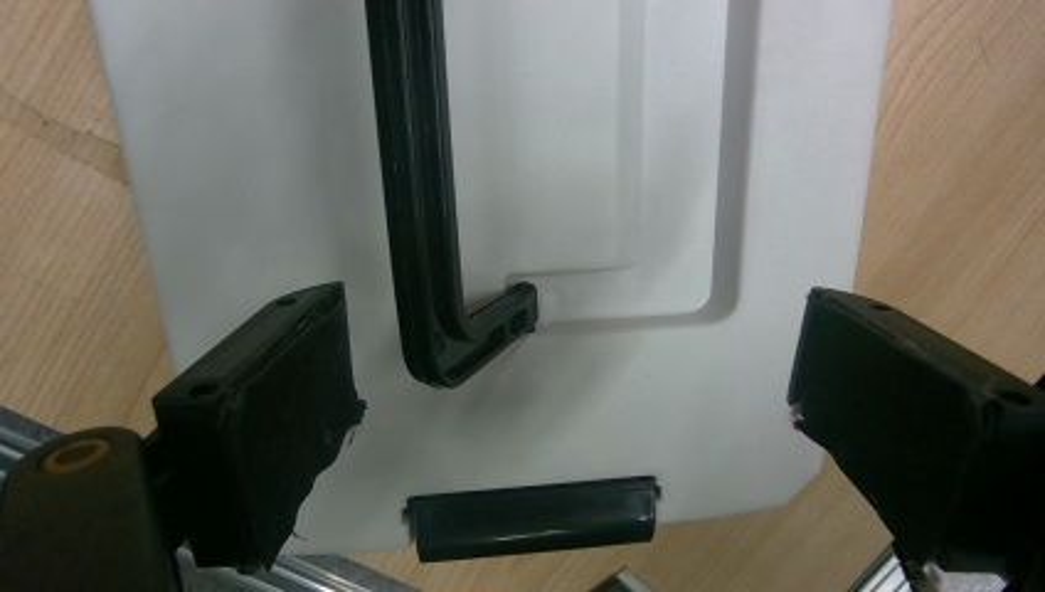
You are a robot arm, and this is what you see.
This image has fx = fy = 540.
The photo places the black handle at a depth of 9.1 cm.
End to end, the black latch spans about 7.0 cm.
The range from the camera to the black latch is 15.2 cm.
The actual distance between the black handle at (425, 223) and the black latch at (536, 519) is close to 9.9 cm.
